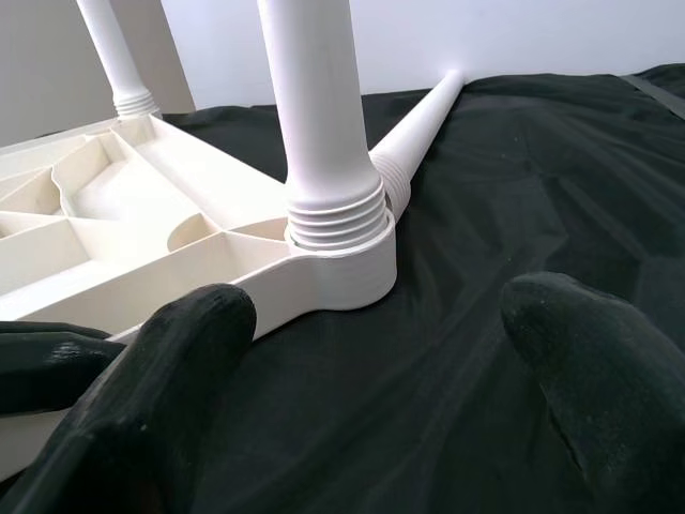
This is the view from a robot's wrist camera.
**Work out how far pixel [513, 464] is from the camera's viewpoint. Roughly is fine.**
~121 mm

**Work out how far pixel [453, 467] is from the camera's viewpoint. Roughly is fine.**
~124 mm

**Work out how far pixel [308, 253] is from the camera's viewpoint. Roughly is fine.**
~187 mm

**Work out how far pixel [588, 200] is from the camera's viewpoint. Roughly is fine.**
~249 mm

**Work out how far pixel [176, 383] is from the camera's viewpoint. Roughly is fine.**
~66 mm

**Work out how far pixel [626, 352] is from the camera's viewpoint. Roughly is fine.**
~66 mm

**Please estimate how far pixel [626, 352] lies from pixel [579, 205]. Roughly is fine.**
~207 mm

